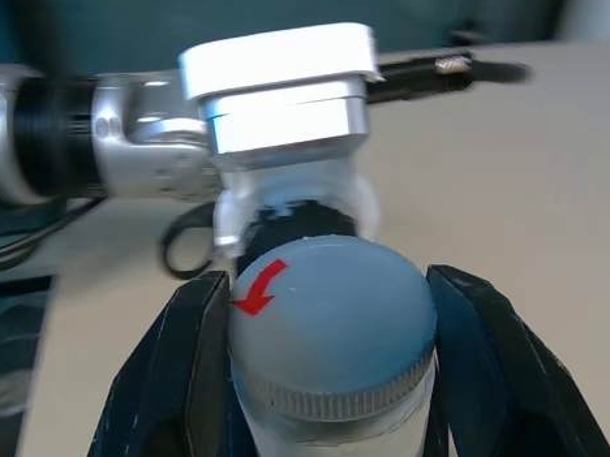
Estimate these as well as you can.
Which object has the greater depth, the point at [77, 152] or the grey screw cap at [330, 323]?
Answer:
point at [77, 152]
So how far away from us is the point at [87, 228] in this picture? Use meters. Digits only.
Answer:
0.412
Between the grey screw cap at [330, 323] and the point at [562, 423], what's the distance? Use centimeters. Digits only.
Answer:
4.9
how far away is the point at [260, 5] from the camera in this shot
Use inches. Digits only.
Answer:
45.0
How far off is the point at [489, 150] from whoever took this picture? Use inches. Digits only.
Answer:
21.1
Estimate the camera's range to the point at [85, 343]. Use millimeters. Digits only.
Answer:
321
